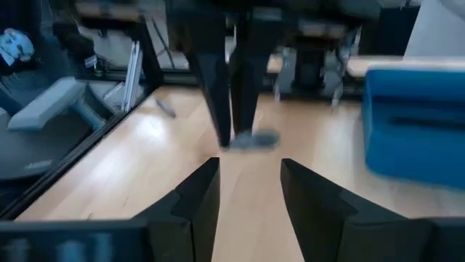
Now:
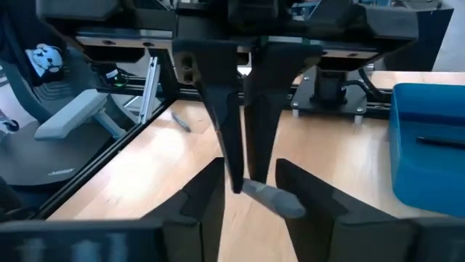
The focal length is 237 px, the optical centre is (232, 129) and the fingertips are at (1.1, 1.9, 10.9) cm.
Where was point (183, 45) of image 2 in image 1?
[177, 13]
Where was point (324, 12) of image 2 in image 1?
out of view
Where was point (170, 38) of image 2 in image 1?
[167, 8]
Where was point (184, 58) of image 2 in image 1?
[178, 26]
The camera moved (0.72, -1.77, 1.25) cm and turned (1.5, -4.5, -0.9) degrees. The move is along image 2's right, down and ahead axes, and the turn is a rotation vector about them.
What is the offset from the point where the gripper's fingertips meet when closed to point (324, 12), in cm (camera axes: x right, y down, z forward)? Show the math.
Match in image 1: out of view, so can't triangulate
Depth: about 12.9 cm
Right of the camera = (x - centre x) * depth / focal length = (324 - 232) * 12.9 / 237 = 5.0 cm
Down from the camera = (y - centre y) * depth / focal length = (12 - 129) * 12.9 / 237 = -6.4 cm
Offset = (right, down, depth) - fingertips = (5.0, -6.4, 12.9) - (1.1, 1.9, 10.9) = (3.9, -8.3, 2.0) cm
Would closing now pinch that exact spot? no
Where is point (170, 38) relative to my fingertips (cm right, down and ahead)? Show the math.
Match in image 1: (167, 8)
Lens distortion: small
Corrected for the turn = (167, 8) rotated by (-1.5, 4.5, 0.9) degrees = (189, 17)
Parallax in y = 17 - 38 = -21 px
Pixels from centre = 17 - 129 = -112 px
Depth = (focal length * move down - pixels from centre * move ahead) / parallax = (237 * (-1.77) - (-112) * 1.25) / (-21) = (-419.49 - (-140)) / (-21) = -279.49 / (-21) = 13.3 cm
Right of the camera = (x - centre x) * depth / focal length = (170 - 232) * 13.3 / 237 = -3.5 cm
Down from the camera = (y - centre y) * depth / focal length = (38 - 129) * 13.3 / 237 = -5.1 cm
Offset = (right, down, depth) - fingertips = (-3.5, -5.1, 13.3) - (1.1, 1.9, 10.9) = (-4.6, -7.0, 2.4) cm
Would closing now pinch that exact spot? no
